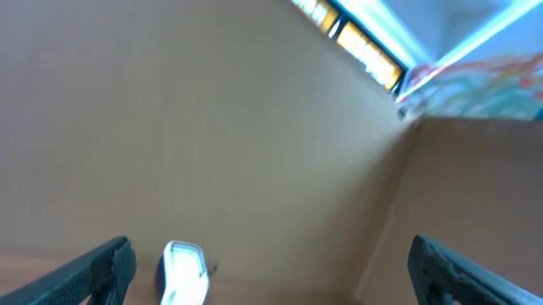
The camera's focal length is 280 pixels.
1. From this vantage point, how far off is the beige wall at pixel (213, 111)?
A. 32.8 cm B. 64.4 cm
B
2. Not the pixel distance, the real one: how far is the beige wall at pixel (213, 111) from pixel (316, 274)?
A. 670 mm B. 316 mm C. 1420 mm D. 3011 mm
A
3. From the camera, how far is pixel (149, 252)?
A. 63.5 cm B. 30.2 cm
A
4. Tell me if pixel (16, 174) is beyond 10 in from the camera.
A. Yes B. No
A
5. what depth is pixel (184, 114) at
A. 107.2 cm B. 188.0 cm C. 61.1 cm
C
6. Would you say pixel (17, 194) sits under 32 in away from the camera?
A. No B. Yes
B
